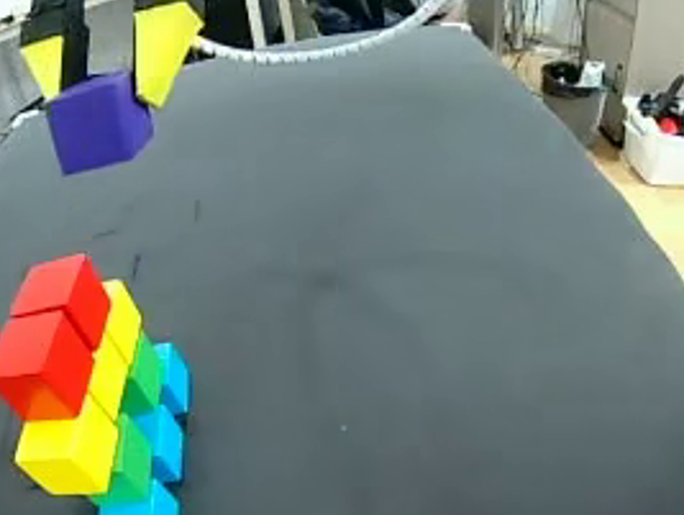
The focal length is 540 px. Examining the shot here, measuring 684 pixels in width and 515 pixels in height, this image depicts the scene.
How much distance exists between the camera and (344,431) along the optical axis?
0.265 m

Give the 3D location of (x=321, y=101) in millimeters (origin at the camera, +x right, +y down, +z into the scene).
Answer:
(-23, -171, 570)

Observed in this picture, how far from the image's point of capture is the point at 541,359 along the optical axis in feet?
0.937

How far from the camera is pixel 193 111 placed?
0.601 meters

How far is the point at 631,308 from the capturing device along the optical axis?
30.8 centimetres

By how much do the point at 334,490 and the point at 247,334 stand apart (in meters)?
0.120

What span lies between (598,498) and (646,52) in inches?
75.22

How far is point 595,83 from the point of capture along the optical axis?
5.800 ft

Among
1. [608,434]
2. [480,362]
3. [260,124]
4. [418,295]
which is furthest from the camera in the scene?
[260,124]

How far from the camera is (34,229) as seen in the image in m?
0.469

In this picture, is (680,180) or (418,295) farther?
(680,180)

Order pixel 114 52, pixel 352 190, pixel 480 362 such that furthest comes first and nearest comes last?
pixel 114 52, pixel 352 190, pixel 480 362

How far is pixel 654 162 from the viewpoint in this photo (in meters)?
1.606

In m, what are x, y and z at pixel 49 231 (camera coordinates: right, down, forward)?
(-0.274, -0.036, 0.460)

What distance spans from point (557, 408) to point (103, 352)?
0.225 m

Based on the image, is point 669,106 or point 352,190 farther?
point 669,106

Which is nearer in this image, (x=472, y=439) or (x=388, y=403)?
(x=472, y=439)

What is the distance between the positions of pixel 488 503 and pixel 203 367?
0.590 ft

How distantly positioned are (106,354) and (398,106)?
0.413 metres

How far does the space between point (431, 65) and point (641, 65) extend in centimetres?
148.6

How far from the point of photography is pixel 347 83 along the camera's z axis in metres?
0.601

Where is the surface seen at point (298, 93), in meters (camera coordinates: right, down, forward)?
(-0.049, -0.188, 0.595)

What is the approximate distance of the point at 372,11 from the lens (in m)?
1.231
